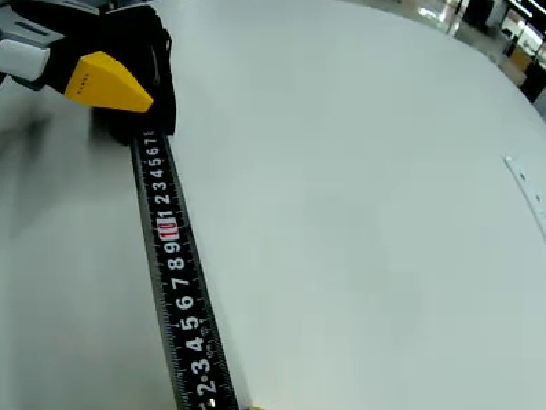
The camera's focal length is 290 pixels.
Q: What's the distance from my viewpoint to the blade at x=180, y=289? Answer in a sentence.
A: The depth is 4.6 inches.
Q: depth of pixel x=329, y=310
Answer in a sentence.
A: Its depth is about 5.7 inches.
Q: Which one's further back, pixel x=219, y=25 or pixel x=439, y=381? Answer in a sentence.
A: Pixel x=219, y=25, it's more distant.
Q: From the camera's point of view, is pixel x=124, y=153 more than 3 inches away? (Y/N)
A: Y
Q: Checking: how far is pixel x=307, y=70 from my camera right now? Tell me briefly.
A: Somewhere near 10.5 inches.
